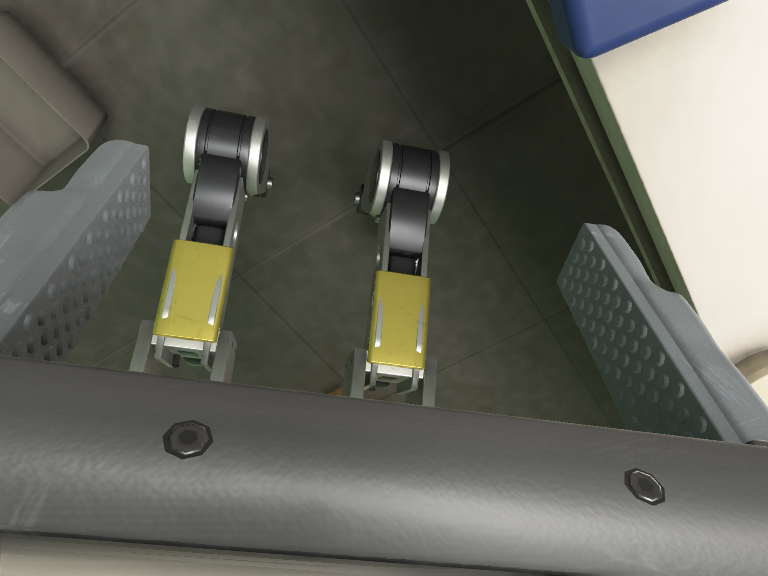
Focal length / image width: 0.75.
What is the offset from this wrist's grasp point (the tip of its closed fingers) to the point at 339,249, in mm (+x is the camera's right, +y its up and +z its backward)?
(-100, 72, -1196)

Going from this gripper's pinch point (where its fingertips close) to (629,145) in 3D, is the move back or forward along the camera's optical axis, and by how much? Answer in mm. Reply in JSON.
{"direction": "forward", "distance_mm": 261}

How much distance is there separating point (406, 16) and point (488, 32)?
0.514 ft

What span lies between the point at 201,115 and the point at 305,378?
0.996 metres

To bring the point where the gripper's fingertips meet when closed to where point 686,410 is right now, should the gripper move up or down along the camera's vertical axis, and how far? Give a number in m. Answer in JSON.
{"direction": "down", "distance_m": 0.040}

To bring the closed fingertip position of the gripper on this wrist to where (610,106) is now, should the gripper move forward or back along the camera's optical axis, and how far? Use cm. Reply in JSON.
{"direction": "forward", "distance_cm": 24.5}

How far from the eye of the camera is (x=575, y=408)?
1.699m

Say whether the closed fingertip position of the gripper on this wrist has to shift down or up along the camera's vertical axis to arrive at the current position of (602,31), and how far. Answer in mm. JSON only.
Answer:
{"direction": "up", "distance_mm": 123}

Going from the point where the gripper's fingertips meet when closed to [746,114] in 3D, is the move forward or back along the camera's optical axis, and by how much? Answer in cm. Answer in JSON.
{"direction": "forward", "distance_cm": 25.1}

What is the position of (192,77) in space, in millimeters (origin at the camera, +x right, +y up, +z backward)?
(-367, 403, -1108)

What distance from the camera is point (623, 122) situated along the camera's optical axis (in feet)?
1.320

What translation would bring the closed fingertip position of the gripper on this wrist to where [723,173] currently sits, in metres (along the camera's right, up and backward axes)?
(0.254, 0.067, -0.277)

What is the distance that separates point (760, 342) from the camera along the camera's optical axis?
53.0 centimetres

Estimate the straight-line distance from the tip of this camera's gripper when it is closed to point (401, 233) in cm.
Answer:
57.4

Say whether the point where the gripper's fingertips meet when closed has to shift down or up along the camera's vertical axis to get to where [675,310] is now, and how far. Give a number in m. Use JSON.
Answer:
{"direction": "down", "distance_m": 0.023}

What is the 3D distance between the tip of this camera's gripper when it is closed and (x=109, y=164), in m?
0.063

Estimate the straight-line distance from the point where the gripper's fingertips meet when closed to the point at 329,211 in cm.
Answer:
115.3

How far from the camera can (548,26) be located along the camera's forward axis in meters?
0.420

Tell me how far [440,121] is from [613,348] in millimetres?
1106

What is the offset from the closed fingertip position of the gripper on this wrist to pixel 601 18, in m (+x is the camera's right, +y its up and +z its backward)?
(0.122, 0.129, -0.164)
